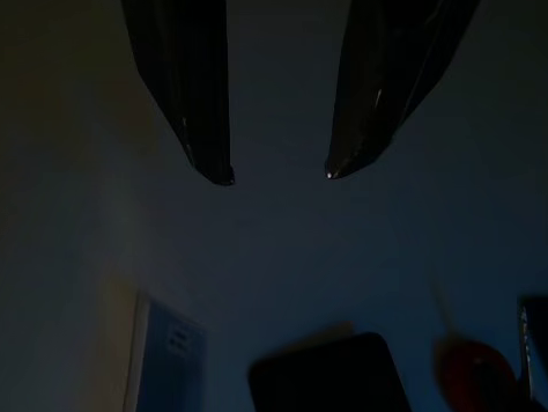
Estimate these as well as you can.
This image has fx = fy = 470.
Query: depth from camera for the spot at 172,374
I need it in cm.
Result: 6.3
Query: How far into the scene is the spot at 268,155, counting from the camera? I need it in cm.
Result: 8.3
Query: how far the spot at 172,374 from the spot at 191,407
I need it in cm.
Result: 0.7
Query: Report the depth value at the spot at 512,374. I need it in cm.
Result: 7.3
